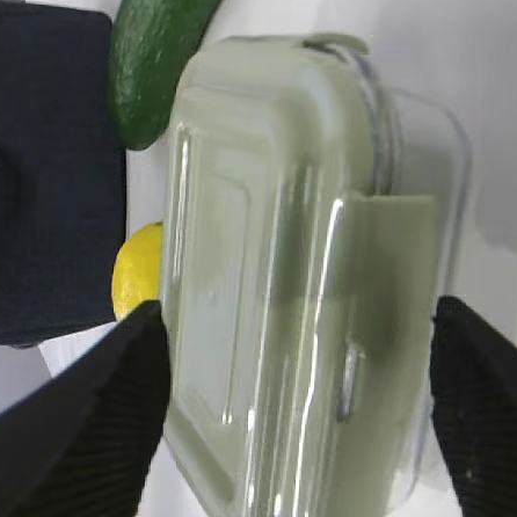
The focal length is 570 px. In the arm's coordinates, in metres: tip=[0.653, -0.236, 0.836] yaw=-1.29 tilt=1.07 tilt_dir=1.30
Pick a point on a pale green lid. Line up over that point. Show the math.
Pale green lid: at (277, 286)
Where the gripper would land: (301, 336)
Gap right in the image ≈ -0.004 m
Gap up in the image ≈ 0.011 m
Image right, in the arm's axes = (cos(yaw), sin(yaw)) = (cos(-1.29), sin(-1.29)) = (0.277, -0.961)
Image up, in the arm's axes = (-sin(yaw), cos(yaw)) = (0.961, 0.277)
Move = gap right · image right + gap up · image up = -0.004 · (0.277, -0.961) + 0.011 · (0.961, 0.277) = (0.009, 0.007) m
New position = tip + move = (0.653, -0.236) + (0.009, 0.007) = (0.662, -0.229) m
Distance to move = √(0.009² + 0.007²) = 0.011 m
Lined up before the move (within 0.02 m)? 0.011 < 0.02, so yes
